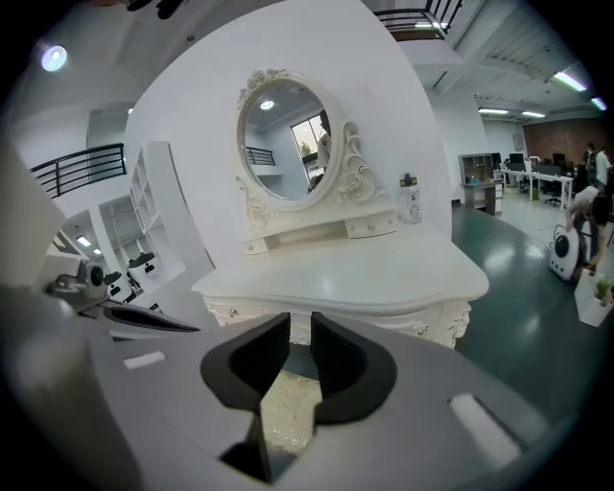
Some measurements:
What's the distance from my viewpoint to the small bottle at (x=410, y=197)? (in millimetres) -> 420 mm
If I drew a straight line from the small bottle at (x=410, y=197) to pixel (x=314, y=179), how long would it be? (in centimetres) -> 38.8 cm
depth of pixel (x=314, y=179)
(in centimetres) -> 60.7 cm
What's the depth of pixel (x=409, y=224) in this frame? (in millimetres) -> 457 mm
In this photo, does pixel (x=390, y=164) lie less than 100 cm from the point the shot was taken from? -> Yes
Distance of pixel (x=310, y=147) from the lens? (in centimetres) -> 55.5 cm
